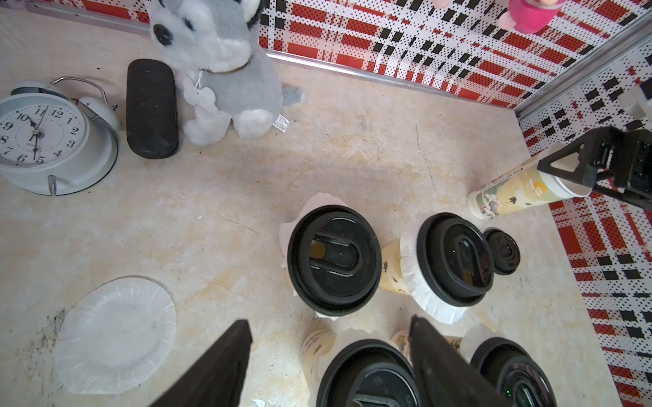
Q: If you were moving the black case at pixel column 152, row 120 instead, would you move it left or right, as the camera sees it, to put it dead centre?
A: right
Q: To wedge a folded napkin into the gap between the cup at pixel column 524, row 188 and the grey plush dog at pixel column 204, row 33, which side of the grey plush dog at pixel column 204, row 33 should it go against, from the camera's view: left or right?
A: right
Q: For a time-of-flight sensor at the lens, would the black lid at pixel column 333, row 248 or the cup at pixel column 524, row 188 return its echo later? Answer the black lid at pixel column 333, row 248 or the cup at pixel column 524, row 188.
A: the cup
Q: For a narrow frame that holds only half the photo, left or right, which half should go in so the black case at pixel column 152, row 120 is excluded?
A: right
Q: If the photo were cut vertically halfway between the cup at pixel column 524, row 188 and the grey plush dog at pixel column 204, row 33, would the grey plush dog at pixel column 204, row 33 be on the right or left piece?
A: left
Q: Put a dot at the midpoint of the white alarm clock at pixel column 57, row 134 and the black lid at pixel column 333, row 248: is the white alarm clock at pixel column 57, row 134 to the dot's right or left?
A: left
